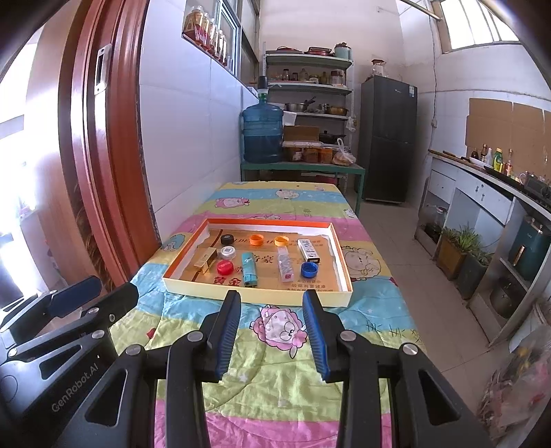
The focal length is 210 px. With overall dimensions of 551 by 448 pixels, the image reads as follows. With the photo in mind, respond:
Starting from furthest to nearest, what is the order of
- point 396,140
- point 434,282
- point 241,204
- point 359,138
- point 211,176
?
1. point 359,138
2. point 396,140
3. point 434,282
4. point 211,176
5. point 241,204

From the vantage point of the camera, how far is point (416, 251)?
4.443 ft

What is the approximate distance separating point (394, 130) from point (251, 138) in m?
1.631

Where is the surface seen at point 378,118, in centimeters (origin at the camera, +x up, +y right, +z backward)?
(128.2, 109.5, -173.5)

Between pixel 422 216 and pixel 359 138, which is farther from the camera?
pixel 359 138

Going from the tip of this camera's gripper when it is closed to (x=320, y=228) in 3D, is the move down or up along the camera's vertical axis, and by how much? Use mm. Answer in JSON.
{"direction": "up", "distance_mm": 64}

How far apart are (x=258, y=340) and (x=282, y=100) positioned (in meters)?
2.619

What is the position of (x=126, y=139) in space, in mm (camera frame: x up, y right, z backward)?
(195, -280, -298)

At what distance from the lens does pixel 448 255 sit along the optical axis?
40.98 inches

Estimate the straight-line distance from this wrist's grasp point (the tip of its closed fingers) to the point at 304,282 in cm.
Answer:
23.1

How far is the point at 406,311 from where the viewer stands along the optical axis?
28.1 cm

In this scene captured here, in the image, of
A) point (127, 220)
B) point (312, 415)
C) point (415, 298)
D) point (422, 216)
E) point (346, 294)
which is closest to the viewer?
point (312, 415)

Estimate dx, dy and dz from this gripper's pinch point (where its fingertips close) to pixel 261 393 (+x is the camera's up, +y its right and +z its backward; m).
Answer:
(-0.132, -0.014, -0.060)

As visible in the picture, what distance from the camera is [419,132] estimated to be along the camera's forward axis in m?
1.802

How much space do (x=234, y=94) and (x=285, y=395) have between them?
49.87 inches

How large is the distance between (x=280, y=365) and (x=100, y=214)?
1.393ft

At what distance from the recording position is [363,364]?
60 millimetres

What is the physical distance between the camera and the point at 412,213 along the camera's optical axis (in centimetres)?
200.6

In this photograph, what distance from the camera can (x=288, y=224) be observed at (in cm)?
48.8

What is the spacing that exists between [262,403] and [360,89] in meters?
2.784

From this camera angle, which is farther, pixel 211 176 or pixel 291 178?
pixel 291 178

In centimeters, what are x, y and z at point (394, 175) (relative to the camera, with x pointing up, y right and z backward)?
(74.8, 137.8, -204.0)

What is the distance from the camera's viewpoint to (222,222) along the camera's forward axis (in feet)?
1.636

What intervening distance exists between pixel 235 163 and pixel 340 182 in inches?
62.44

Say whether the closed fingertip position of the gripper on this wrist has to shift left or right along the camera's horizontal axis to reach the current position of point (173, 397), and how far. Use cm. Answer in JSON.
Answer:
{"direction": "left", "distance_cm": 3.1}

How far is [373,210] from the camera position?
6.690ft
